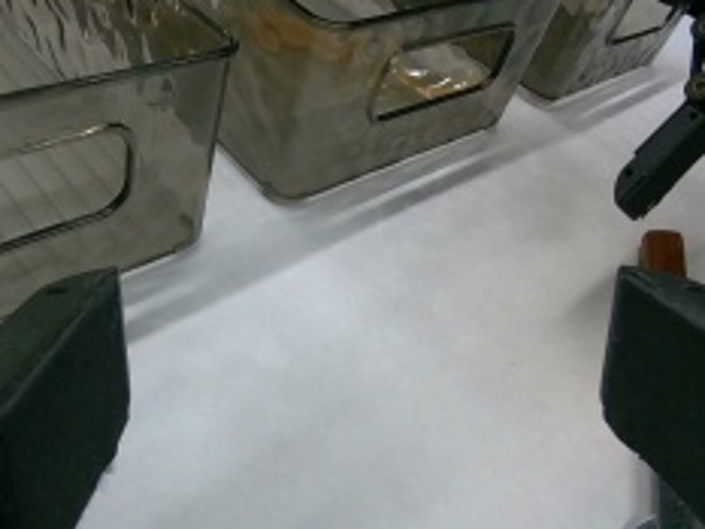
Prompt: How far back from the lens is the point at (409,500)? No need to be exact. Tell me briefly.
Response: About 184 mm.

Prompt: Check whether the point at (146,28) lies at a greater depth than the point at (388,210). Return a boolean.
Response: False

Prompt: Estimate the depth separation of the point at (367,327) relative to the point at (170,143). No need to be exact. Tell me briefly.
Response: I'd say 40 mm.

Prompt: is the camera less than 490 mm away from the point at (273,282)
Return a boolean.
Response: True

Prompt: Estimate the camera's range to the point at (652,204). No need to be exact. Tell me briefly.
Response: Estimated at 246 mm.

